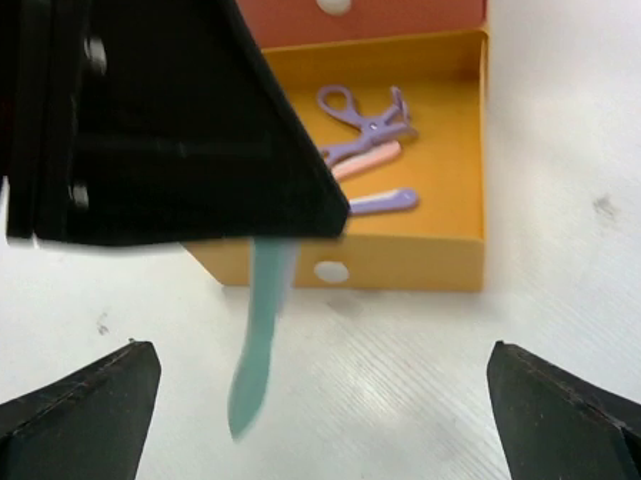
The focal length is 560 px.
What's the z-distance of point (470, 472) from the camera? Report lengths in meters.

0.295

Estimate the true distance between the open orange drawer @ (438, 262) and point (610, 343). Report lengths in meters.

0.107

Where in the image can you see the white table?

(638, 150)

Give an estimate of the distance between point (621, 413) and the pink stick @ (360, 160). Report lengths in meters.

0.342

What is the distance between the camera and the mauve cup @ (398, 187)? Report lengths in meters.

mauve cup not found

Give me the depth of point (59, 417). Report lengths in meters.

0.094

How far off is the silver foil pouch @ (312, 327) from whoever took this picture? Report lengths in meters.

no silver foil pouch visible

